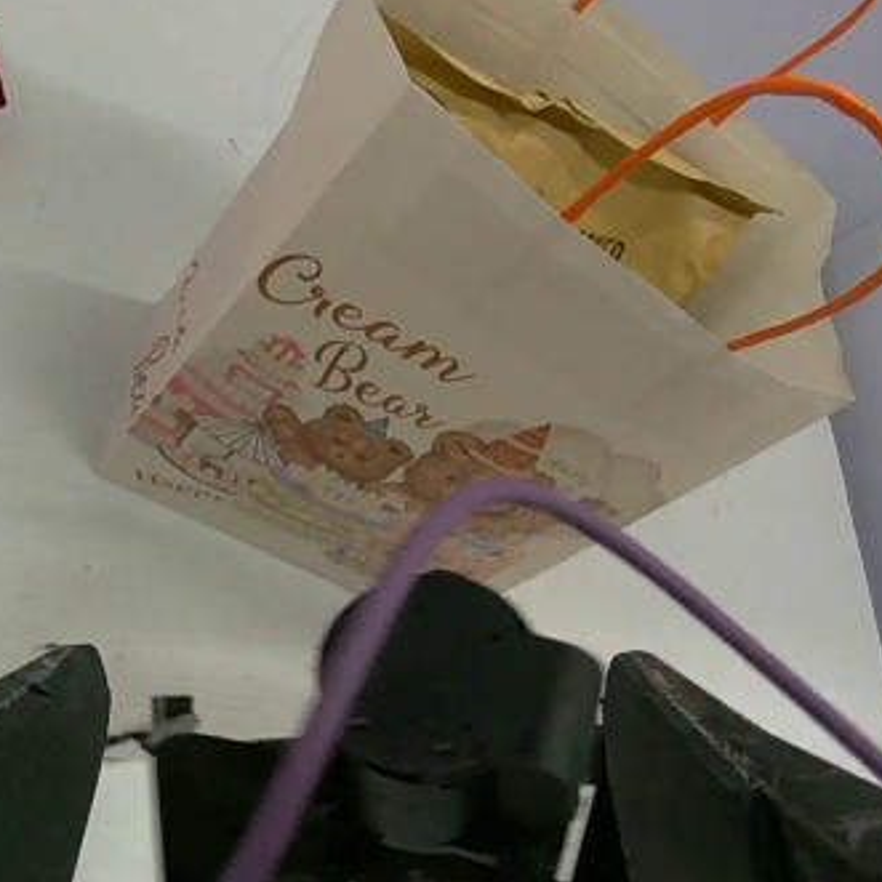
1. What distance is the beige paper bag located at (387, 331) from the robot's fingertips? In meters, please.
0.254m.
